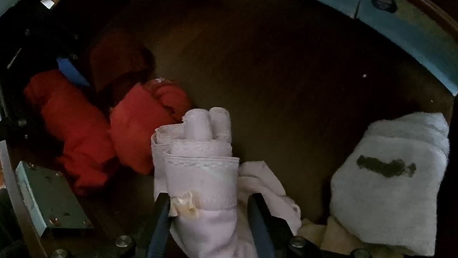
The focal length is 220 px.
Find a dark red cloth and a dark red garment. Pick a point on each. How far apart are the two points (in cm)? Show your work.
Dark red cloth: pixel (156, 104), depth ~ 15.0 cm
Dark red garment: pixel (89, 161), depth ~ 15.2 cm
Difference in the image plane ~ 6.9 cm
Depth difference = 15.2 - 15.0 = 0.2 cm
Distance = sqrt(difference in the image plane**2 + depth difference**2) = sqrt(6.9**2 + 0.2**2) = 6.9 cm
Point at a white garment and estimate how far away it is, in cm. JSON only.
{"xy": [385, 190], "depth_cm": 8.3}
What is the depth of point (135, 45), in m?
0.20
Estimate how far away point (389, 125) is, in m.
0.10
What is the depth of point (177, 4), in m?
0.22
